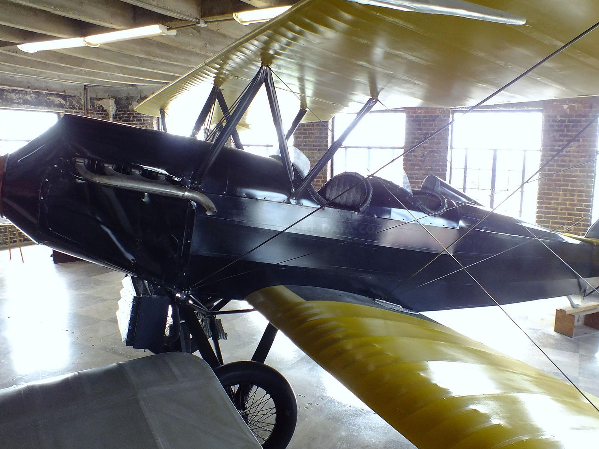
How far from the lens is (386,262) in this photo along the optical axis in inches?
116

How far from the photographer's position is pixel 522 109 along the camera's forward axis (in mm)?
6504

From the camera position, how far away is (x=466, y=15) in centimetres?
92

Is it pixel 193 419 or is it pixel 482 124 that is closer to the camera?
pixel 193 419

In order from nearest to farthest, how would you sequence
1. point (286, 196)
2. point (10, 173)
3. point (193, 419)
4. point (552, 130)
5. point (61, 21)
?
1. point (193, 419)
2. point (10, 173)
3. point (286, 196)
4. point (61, 21)
5. point (552, 130)

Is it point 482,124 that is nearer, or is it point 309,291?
point 309,291

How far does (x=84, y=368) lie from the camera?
3.42m

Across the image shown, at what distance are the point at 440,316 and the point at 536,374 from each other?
11.1 feet

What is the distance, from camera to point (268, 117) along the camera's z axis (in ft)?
16.2

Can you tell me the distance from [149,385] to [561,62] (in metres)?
2.33

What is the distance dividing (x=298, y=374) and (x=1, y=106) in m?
8.25

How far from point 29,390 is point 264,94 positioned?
3084 mm

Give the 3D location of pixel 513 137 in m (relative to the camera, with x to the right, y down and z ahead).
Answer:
(3.41, -1.38, 6.76)

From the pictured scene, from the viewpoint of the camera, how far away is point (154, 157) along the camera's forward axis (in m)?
2.45

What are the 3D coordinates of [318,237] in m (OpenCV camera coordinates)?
(0.12, 0.09, 2.74)

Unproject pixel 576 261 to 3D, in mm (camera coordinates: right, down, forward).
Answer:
(2381, 318, 3601)

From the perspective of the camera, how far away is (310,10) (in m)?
1.74

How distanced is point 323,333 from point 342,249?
84 cm

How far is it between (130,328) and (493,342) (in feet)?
10.9

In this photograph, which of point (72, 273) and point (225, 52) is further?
point (72, 273)

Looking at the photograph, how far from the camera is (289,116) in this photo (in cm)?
488

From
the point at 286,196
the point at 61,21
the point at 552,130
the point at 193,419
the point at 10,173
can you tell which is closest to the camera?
the point at 193,419

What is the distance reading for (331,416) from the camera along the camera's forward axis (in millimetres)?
2815
